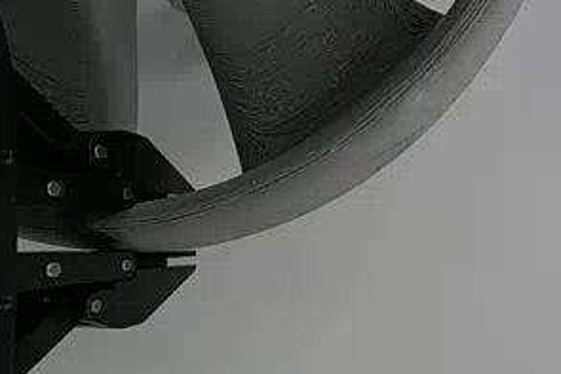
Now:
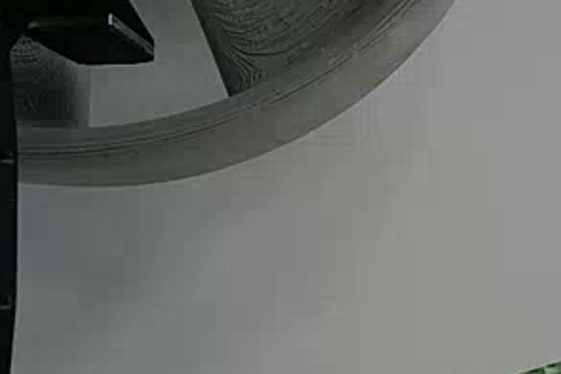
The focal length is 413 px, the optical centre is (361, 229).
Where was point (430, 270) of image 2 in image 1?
[364, 343]
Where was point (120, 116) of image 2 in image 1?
hidden
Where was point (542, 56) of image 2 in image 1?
[493, 190]
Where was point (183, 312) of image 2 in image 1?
[151, 329]
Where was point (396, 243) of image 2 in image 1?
[341, 314]
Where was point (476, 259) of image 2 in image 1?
[404, 342]
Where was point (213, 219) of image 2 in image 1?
[196, 258]
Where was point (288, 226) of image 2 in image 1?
[255, 279]
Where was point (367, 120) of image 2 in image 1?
[340, 208]
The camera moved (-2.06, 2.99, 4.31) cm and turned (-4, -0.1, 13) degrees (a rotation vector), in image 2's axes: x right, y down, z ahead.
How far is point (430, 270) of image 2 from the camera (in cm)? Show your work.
Same point in image 1: (364, 343)
Lens distortion: small
Corrected for the turn = (364, 343) rotated by (4, 0.1, -13) degrees = (387, 309)
Disparity in x = 387 − 430 = -43 px
Pixels from centre = 387 − 361 = 26 px
Depth = (focal length × move right − pixels from centre × move ahead) ÷ disparity = (413 × (-2.06) − 26 × 4.31) ÷ (-43) = (-850.78 − 112.06) ÷ (-43) = -962.84 ÷ (-43) = 22.4 cm
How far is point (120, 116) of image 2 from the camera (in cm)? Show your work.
Same point in image 1: hidden, so can't triangulate
Depth by eye ≈ 22.1 cm
